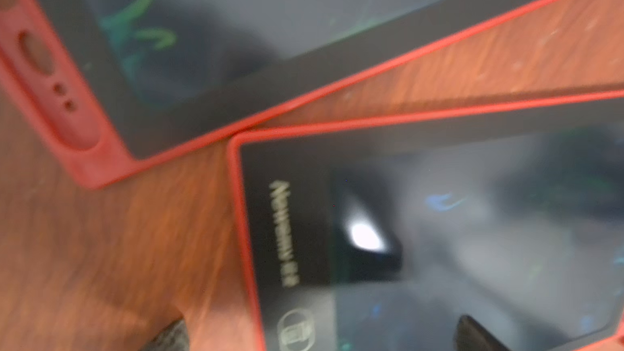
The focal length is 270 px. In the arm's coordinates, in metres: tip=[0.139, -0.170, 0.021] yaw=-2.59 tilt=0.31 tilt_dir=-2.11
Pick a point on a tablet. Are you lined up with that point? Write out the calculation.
Tablet: at (495, 213)
Where the gripper would land: (317, 301)
Gap right in the picture: about 0.078 m
Gap up in the picture: about 0.025 m
Picture right, in the arm's axes = (cos(yaw), sin(yaw)) = (cos(-2.59), sin(-2.59)) = (-0.852, -0.524)
Picture up, in the arm's axes = (-sin(yaw), cos(yaw)) = (0.524, -0.852)
Move = gap right * picture right + gap up * picture up = 0.078 * (-0.852, -0.524) + 0.025 * (0.524, -0.852) = (-0.053, -0.062) m
New position = tip + move = (0.139, -0.170) + (-0.053, -0.062) = (0.086, -0.232) m
Length of the move = sqrt((-0.053)^2 + (-0.062)^2) = 0.082 m
Lined up (within 0.02 m)? 0.082 >= 0.02, so no
